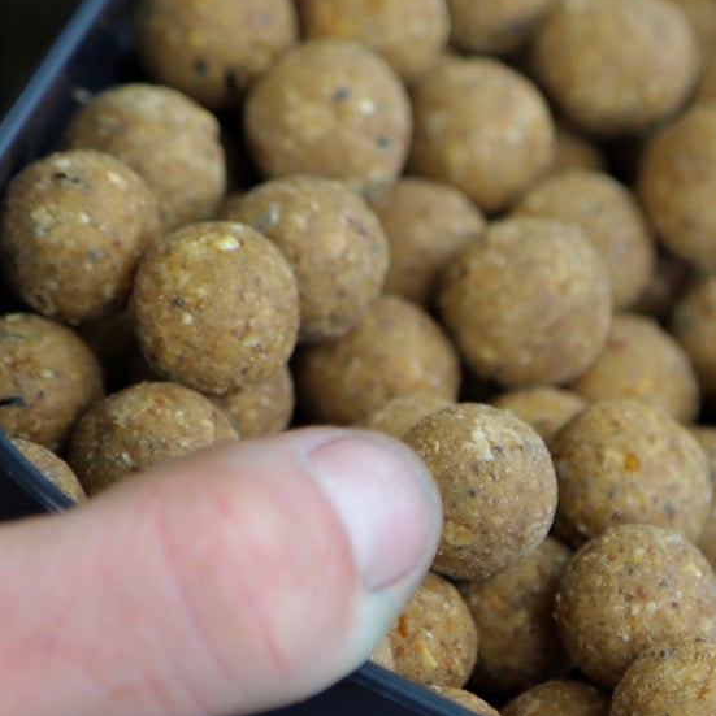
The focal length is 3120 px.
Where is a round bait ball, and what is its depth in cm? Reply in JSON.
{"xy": [211, 24], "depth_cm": 31.0}
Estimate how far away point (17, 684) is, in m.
0.241
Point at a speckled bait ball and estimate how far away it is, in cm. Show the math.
Location: (215, 308)
Opposite edges: (205, 221), (225, 390)
Apparent size = √((225 - 205)² + (390 - 221)²) = 170 px
Physical size ≈ 1.5 cm
Distance from the camera = focal length · physical size / apparent size = 3120 · 1.5 / 170 = 27.5 cm
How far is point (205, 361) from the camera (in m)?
0.283
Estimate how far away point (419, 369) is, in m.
0.302
